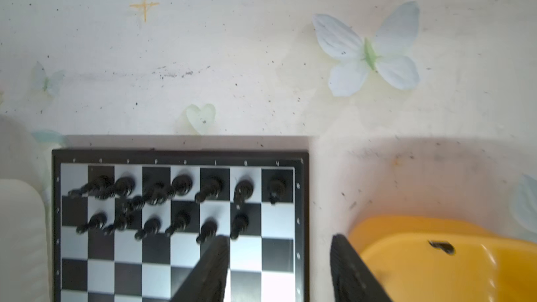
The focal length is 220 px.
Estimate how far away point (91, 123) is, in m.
0.259
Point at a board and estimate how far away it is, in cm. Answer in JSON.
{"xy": [116, 270], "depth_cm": 23.6}
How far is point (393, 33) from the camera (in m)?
0.226
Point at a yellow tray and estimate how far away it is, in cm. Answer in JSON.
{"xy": [436, 262], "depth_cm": 21.4}
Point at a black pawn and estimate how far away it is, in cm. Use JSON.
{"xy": [96, 222], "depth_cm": 23.0}
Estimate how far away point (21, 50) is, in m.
0.271
